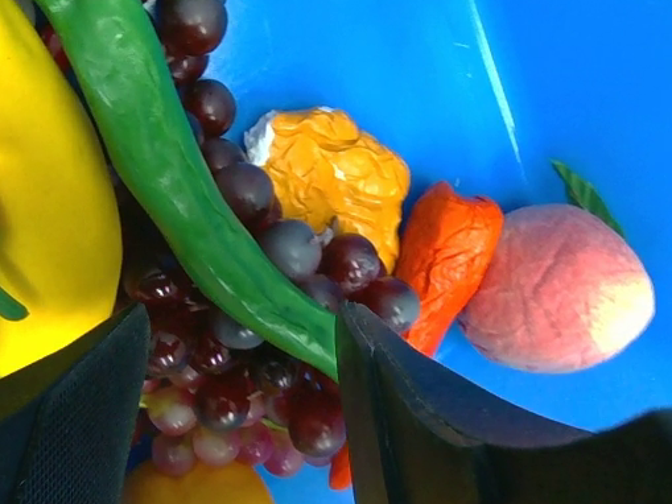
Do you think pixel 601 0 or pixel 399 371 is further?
pixel 601 0

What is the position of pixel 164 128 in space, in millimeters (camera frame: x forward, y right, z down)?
(133, -41, -30)

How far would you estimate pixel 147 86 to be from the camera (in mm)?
129

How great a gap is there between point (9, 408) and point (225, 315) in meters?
0.094

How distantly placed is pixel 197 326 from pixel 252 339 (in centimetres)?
1.9

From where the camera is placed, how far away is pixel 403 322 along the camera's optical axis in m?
0.200

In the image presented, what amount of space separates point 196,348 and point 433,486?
0.130m

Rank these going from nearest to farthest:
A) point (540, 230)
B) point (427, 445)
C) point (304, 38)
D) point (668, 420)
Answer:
point (668, 420) → point (427, 445) → point (304, 38) → point (540, 230)

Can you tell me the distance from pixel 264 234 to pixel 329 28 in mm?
92

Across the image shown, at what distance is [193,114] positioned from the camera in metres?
0.187

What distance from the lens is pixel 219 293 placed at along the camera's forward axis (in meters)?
0.153

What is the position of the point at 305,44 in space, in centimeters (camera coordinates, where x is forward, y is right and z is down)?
(21.4, -1.2, -7.8)

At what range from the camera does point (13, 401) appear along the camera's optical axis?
7.7 centimetres

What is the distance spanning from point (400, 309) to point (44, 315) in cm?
11.4

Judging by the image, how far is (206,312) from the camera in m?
0.176

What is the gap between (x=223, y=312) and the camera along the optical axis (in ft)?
0.551

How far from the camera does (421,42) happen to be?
0.764ft

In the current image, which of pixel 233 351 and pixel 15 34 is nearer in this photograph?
pixel 15 34

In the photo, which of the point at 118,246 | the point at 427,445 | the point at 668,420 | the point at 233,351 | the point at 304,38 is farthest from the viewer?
the point at 304,38

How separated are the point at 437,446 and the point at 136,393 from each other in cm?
8.1

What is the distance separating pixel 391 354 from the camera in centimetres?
10.6

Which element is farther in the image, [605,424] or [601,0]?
[605,424]

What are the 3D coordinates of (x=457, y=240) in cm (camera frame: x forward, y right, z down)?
(22.8, 4.6, -0.4)
